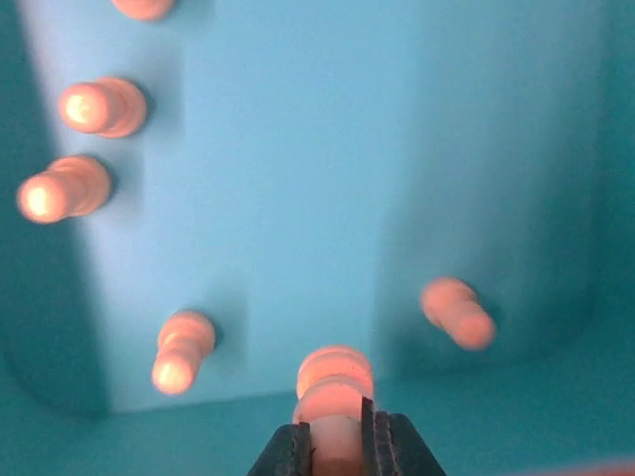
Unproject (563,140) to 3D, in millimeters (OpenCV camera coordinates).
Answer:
(73, -29, 155)

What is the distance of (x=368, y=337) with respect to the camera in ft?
0.55

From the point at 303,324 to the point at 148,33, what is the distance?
0.09 meters

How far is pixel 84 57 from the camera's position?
0.467 feet

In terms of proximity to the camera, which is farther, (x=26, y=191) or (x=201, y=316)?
(x=201, y=316)

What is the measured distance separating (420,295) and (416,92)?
0.06 m

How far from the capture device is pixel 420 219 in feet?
0.52

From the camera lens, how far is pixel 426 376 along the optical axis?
168 millimetres

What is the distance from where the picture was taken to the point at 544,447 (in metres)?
0.13

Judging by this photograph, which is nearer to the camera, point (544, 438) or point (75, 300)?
point (544, 438)

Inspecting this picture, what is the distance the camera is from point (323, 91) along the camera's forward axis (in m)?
0.15

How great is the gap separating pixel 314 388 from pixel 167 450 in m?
0.07

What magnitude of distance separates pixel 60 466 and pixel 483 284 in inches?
5.17

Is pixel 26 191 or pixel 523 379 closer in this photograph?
pixel 26 191

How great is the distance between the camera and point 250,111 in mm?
148

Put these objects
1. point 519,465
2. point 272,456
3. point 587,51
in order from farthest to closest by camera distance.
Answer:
1. point 587,51
2. point 519,465
3. point 272,456

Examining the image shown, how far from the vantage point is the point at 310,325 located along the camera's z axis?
164 millimetres

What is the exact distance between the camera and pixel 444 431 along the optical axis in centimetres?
13.8

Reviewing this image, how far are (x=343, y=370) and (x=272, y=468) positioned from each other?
0.121 ft

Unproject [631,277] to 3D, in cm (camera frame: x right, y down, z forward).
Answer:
(8.7, 1.1, 14.2)

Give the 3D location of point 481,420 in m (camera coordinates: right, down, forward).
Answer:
(0.045, 0.050, 0.141)

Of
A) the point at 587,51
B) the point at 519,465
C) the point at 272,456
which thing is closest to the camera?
the point at 272,456

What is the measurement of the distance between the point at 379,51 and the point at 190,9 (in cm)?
5.1
